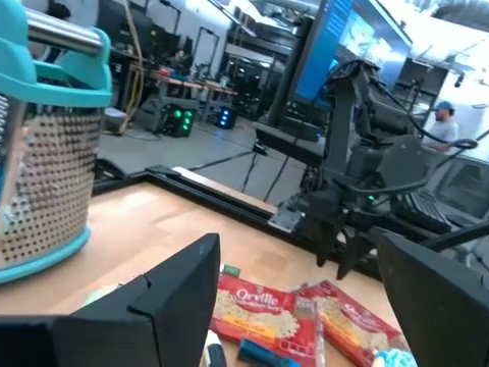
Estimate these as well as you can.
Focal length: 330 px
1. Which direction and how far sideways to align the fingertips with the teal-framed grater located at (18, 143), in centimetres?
left by 22.3 cm
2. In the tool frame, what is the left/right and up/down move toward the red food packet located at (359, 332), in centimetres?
right by 10.6 cm / down by 26.4 cm
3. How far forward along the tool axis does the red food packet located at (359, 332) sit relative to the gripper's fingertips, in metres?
about 0.236 m
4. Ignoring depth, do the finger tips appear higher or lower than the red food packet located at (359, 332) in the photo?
higher
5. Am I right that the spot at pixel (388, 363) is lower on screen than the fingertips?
yes
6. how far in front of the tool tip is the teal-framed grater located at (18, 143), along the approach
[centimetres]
about 17.8 cm
